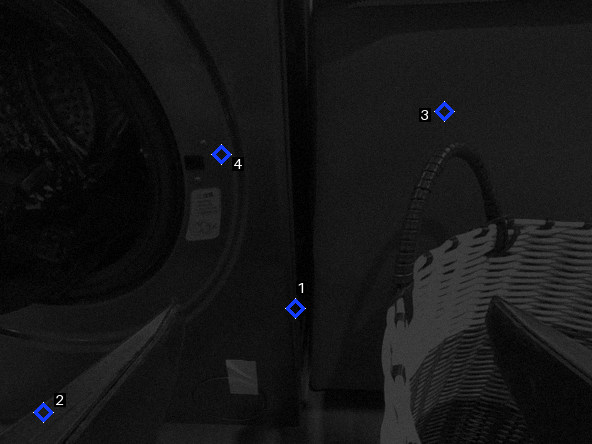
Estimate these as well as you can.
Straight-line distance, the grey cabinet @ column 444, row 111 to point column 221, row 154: 19.8cm.
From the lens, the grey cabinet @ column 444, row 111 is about 31.5cm away.
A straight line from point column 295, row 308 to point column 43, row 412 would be 36.7cm long.
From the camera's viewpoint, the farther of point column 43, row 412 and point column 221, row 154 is point column 221, row 154.
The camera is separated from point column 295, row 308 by 42.0cm.
